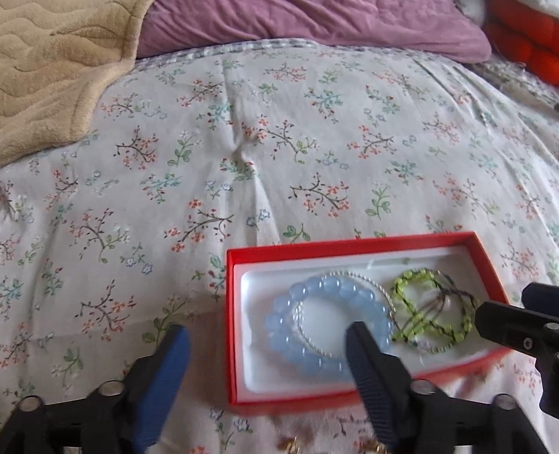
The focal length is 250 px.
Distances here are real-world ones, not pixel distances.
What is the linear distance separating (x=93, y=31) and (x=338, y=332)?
2.031ft

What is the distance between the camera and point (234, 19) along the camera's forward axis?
432 millimetres

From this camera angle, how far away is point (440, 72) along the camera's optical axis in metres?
0.403

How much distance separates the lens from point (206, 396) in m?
0.169

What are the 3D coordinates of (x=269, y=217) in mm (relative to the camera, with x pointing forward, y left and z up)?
(257, 9, 9)

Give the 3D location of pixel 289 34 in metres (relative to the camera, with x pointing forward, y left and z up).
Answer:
(0.453, -0.021, 0.358)

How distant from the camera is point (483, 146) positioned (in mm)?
319

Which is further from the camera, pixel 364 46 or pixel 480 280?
pixel 364 46

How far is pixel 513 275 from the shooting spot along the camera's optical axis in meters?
0.216

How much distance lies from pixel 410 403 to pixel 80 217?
32.4cm

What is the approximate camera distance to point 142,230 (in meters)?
0.248

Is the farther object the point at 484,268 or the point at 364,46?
the point at 364,46

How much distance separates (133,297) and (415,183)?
0.290m

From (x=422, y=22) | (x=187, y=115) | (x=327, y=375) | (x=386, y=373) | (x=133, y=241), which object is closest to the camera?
(x=386, y=373)

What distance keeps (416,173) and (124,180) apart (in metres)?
0.318

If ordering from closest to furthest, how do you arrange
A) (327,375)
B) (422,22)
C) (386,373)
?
1. (386,373)
2. (327,375)
3. (422,22)

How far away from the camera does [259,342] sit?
0.164m

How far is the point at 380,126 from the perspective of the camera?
0.327 meters

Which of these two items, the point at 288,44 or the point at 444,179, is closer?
the point at 444,179

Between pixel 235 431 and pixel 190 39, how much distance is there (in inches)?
23.01

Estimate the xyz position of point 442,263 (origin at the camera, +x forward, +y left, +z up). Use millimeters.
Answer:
(188, -120, -25)

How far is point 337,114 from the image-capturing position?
13.16 inches
